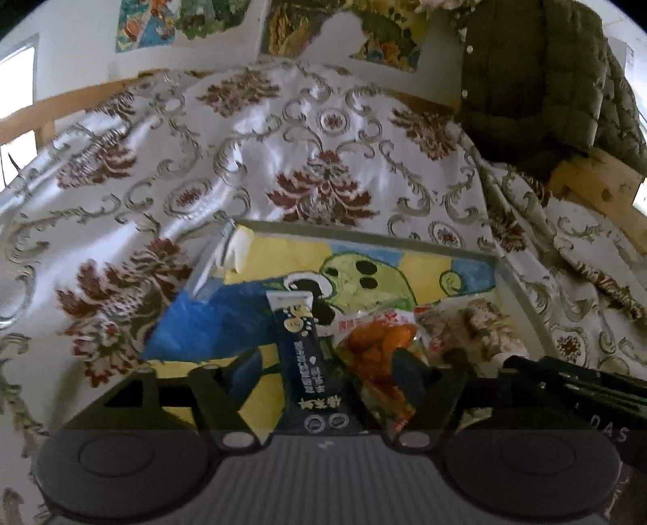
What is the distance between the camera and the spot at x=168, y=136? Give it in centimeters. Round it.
41 cm.
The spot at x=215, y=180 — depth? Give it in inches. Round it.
15 in.
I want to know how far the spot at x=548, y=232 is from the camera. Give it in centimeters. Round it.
41 cm.
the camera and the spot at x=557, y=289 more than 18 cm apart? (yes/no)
Yes.
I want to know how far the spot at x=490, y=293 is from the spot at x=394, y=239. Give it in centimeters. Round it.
14 cm.
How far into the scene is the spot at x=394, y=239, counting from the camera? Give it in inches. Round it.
14 in.
